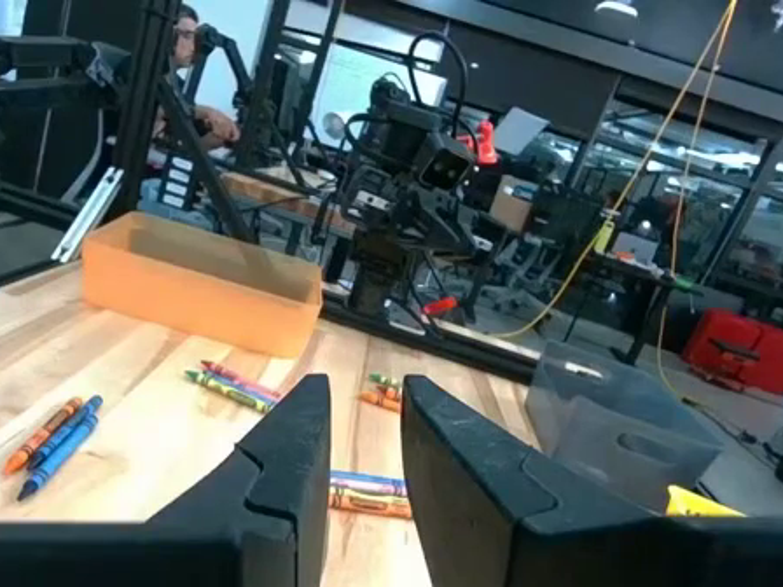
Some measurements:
What distance is the blue crayon near (41,474) from the robot's fingertips? Answer in mm. A rough figure will do.
Estimated at 292 mm.
Is the fingertip distance to the red crayon near (212,367) shorter than 600 mm?
yes
